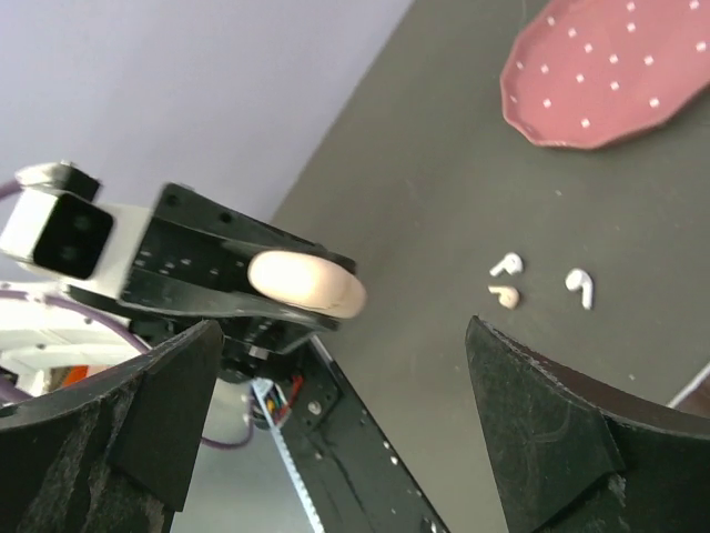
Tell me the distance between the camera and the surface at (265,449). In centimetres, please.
Roughly 55.0 cm.
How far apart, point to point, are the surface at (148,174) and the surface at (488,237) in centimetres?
About 51.0 cm apart.
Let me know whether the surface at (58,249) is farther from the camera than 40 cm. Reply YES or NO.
NO.
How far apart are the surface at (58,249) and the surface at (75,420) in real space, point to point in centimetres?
Roughly 19.2 cm.
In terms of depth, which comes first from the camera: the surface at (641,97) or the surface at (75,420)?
The surface at (75,420) is closer.
